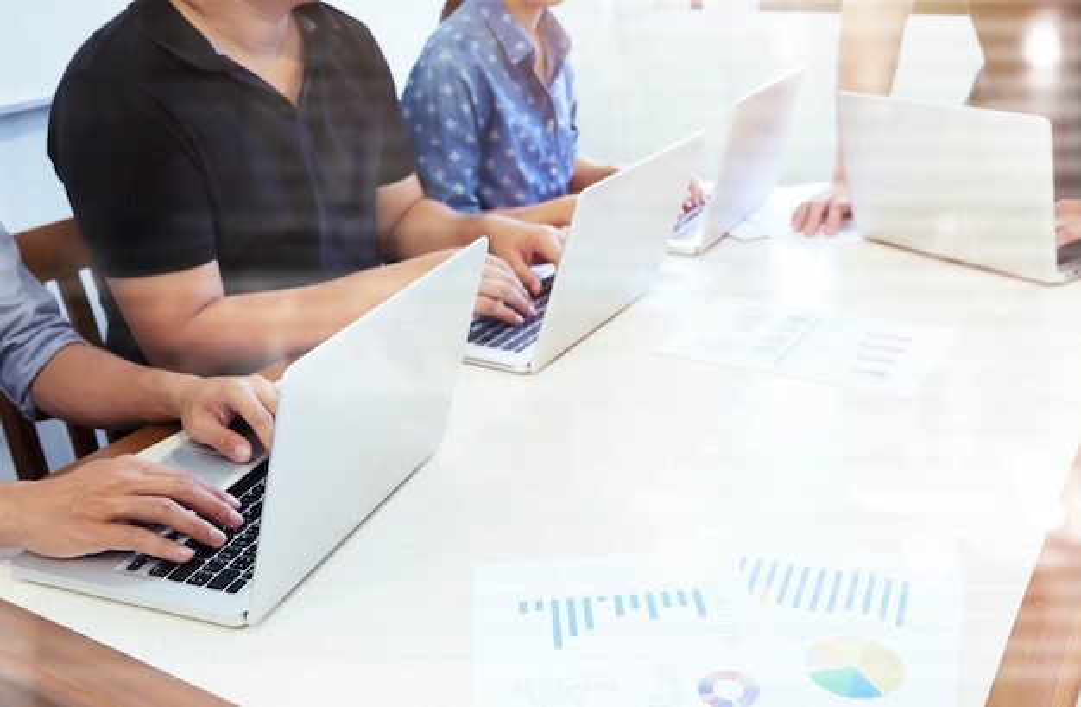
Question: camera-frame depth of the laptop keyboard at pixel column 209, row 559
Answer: Roughly 119cm from the viewpoint.

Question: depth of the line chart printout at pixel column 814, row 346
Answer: Roughly 153cm from the viewpoint.

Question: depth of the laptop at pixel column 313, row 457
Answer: Roughly 112cm from the viewpoint.

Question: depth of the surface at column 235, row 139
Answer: Roughly 161cm from the viewpoint.

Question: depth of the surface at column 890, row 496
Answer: Roughly 126cm from the viewpoint.

